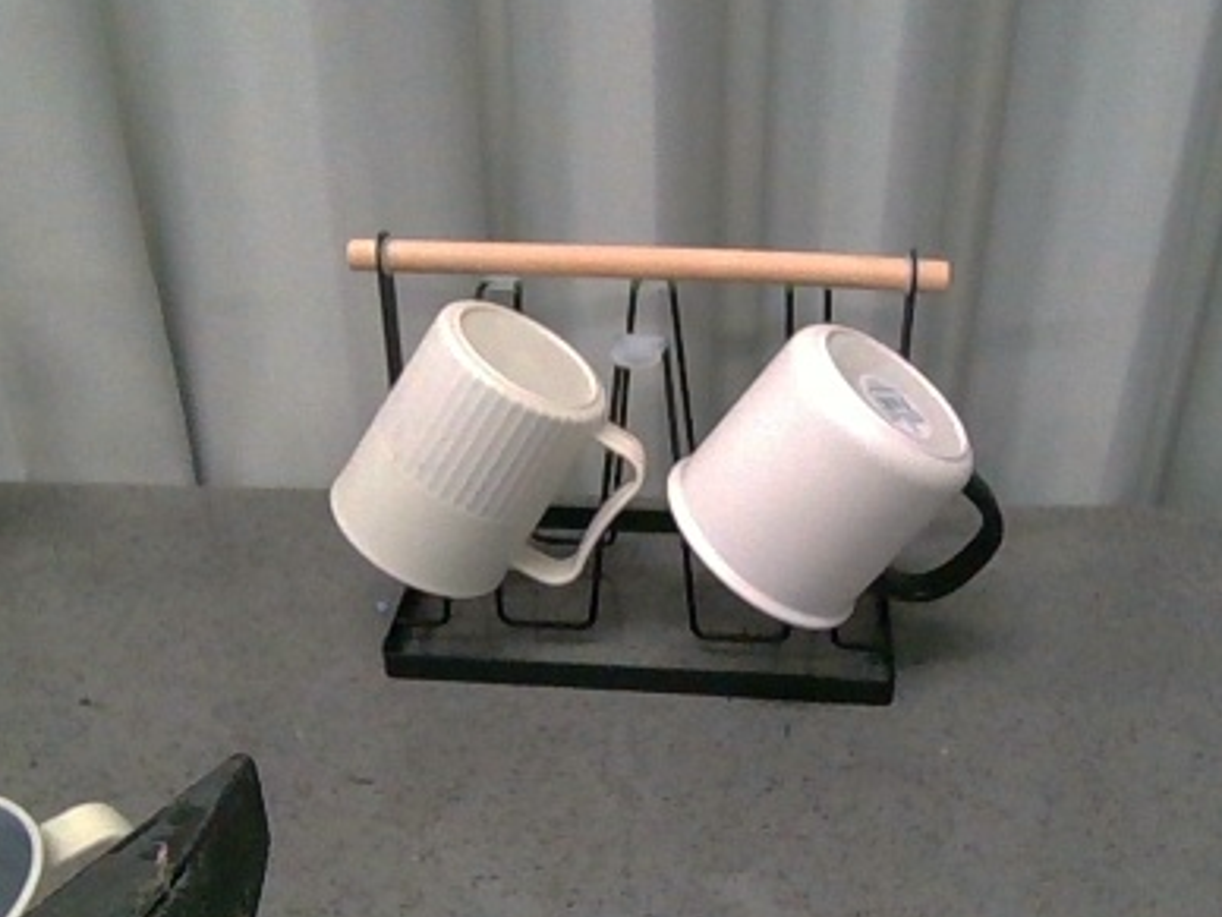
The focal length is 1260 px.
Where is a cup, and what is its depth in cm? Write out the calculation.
Location: (480, 430)
Edge pixels: (421, 586), (571, 350)
Span in pixels = √((571 − 421)² + (586 − 350)²) = 280 px
True span ≈ 11.3 cm
Distance = focal length × true span ÷ span in pixels = 1260 × 11.3 ÷ 280 = 50.9 cm
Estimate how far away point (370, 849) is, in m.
0.47
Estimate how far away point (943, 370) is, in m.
0.69
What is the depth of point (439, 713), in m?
0.53
